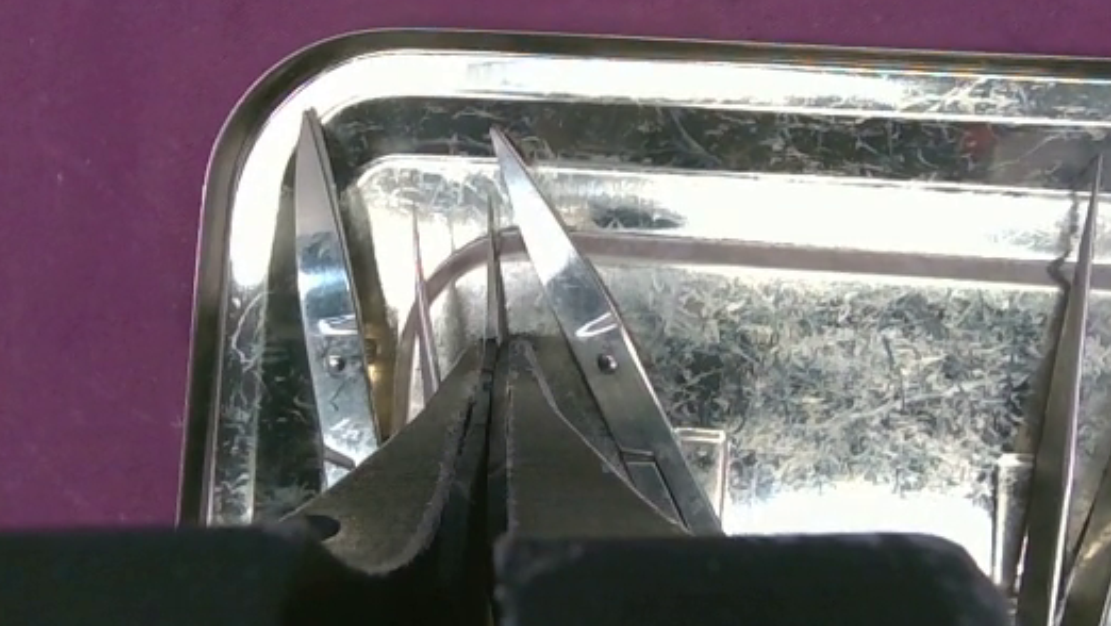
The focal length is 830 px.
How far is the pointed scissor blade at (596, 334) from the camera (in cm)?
16.0
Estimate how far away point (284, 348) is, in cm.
15.9
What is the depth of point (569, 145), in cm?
15.9
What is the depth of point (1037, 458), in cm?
14.8
